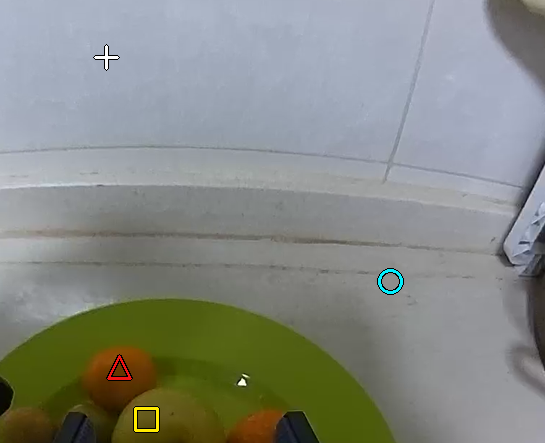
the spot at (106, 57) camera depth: 9.4 in
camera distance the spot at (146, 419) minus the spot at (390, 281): -6.3 in
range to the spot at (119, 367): 7.3 in
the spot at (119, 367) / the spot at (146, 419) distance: 1.7 in
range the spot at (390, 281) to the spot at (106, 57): 9.4 in
